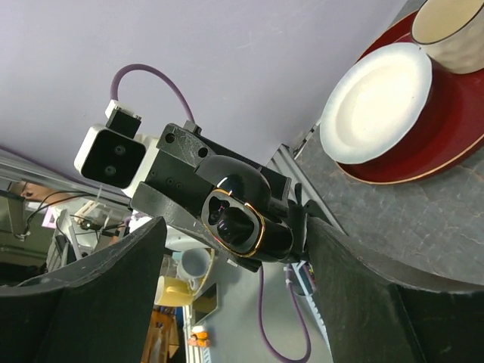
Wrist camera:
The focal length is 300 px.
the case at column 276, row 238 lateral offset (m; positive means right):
0.018
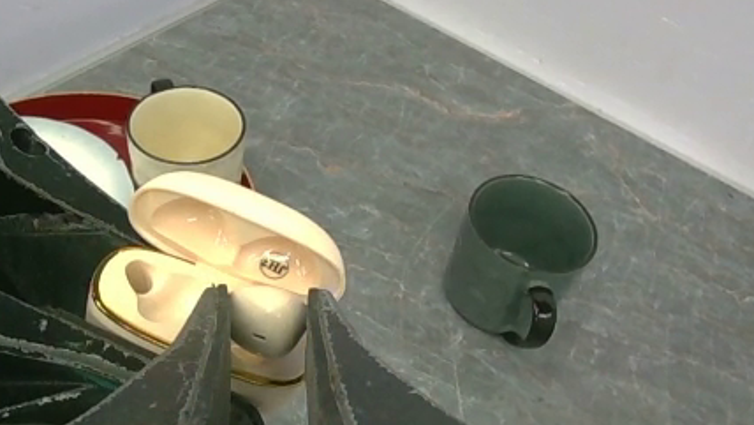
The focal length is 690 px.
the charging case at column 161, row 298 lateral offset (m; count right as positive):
-0.025
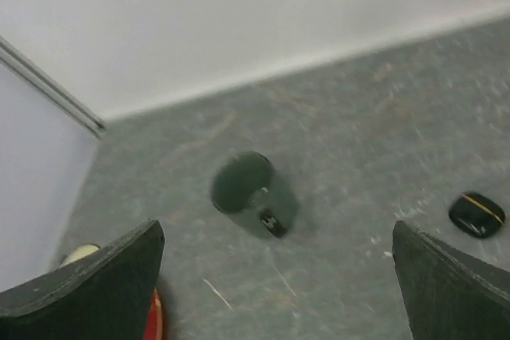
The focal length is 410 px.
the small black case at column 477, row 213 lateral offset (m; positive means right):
0.212
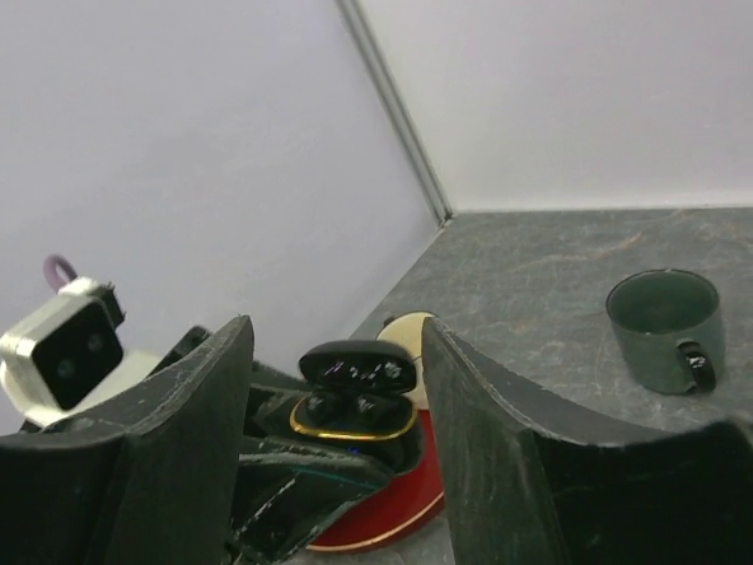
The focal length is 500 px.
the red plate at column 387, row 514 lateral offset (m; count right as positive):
0.047
